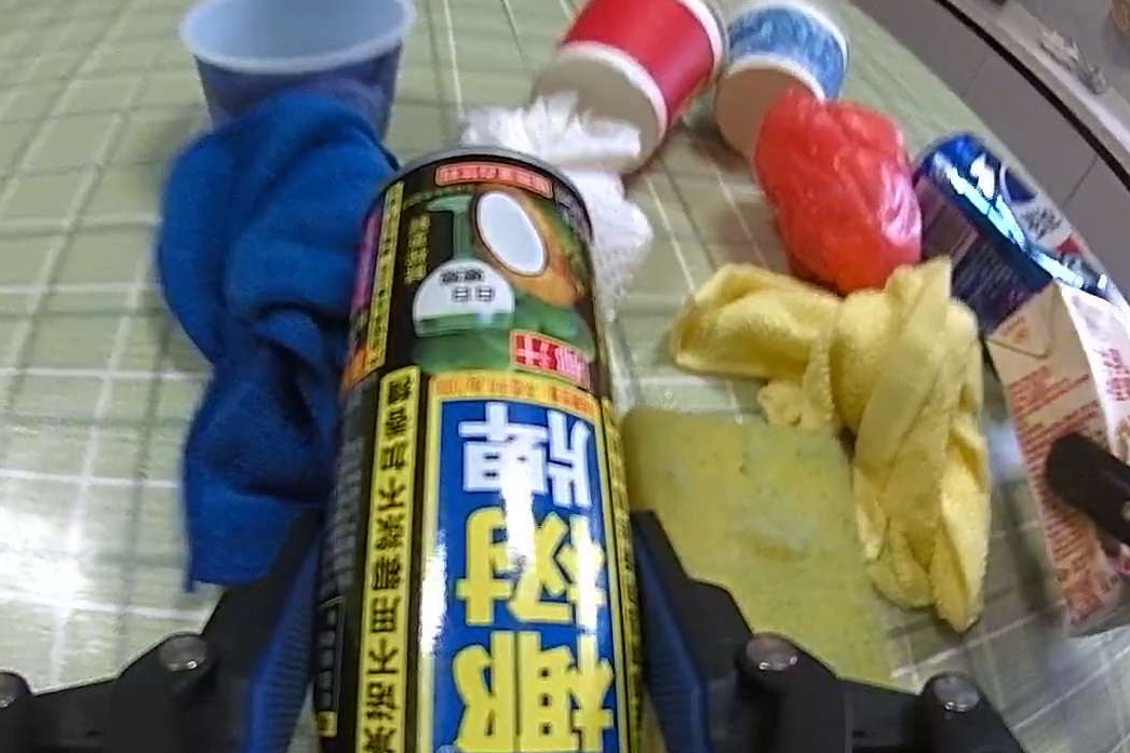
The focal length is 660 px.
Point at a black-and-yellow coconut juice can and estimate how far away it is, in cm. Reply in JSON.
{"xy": [482, 487], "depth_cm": 8.7}
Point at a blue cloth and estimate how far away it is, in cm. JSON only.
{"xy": [266, 293], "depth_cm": 14.6}
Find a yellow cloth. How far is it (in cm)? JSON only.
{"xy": [903, 401], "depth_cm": 14.3}
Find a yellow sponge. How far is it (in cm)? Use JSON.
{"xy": [752, 498], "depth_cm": 14.8}
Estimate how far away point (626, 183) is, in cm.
25.7
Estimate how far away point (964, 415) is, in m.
0.156
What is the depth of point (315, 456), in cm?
14.5
